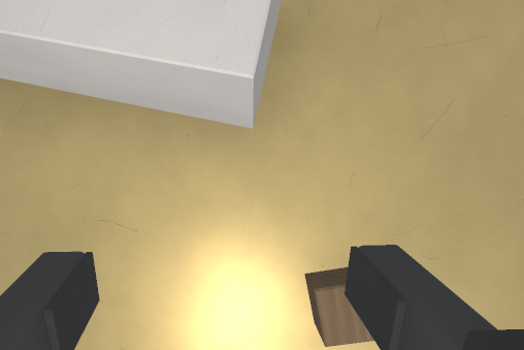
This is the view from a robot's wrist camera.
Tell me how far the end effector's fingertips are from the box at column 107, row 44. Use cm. 8.4
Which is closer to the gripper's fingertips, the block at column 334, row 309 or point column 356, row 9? block at column 334, row 309
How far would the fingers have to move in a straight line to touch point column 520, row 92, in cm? 19.6
